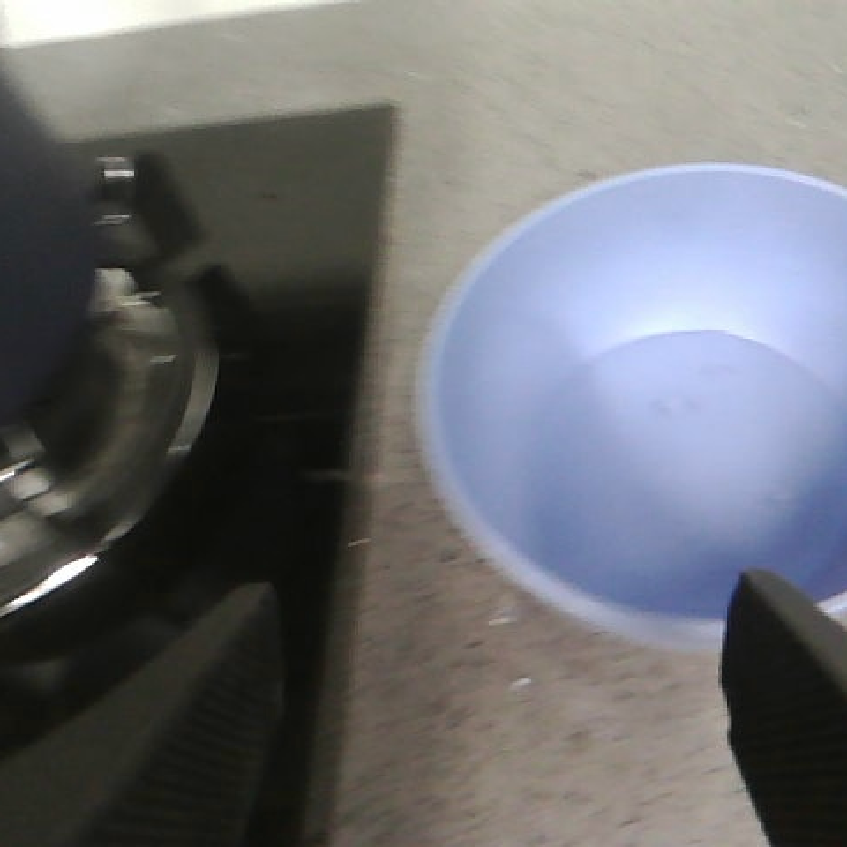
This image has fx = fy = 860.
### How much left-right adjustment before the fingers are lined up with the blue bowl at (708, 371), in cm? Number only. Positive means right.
7.3

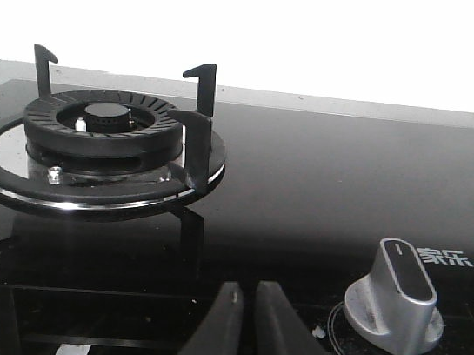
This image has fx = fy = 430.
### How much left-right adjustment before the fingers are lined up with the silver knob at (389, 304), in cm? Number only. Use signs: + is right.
5.7

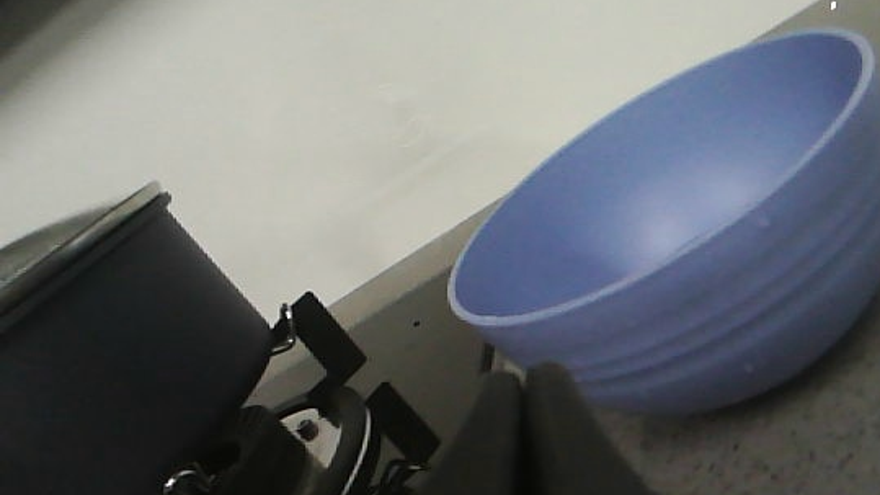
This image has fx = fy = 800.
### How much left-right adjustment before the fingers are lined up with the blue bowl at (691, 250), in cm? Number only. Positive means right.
3.8

